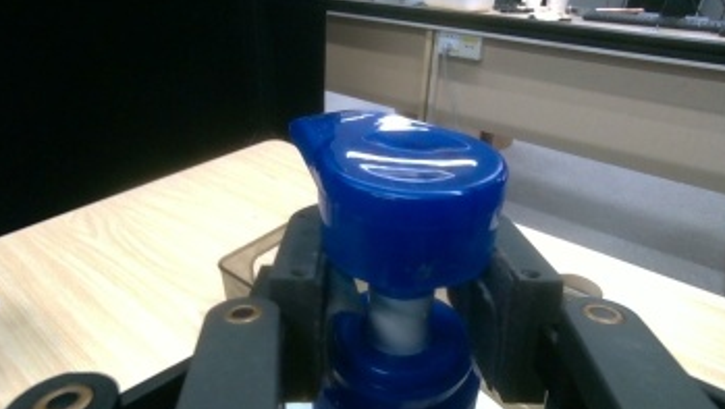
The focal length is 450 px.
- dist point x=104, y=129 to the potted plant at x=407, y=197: potted plant not visible
- long bench position in the image: x=578, y=73
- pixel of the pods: no pods in this image
